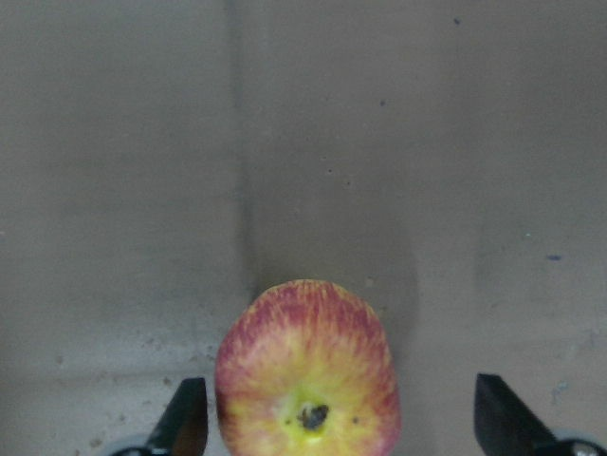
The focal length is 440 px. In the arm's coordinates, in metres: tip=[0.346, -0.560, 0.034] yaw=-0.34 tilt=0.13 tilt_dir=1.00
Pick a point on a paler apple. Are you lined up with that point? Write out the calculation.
Paler apple: pixel (306, 387)
Going straight down, the gripper lands at: (338, 388)
Offset right in the picture ≈ -0.012 m
Offset up in the picture ≈ 0.012 m
Picture right, in the arm's axes = (cos(yaw), sin(yaw)) = (cos(-0.34), sin(-0.34)) = (0.943, -0.333)
Picture up, in the arm's axes = (-sin(yaw), cos(yaw)) = (0.333, 0.943)
Move = offset right × picture right + offset up × picture up = -0.012 × (0.943, -0.333) + 0.012 × (0.333, 0.943) = (-0.007, 0.015) m
Goal = tip + move = (0.346, -0.560) + (-0.007, 0.015) = (0.339, -0.545) m
Length of the move = √((-0.007)² + 0.015²) = 0.017 m
Lined up (within 0.02 m)? 0.017 < 0.02, so yes
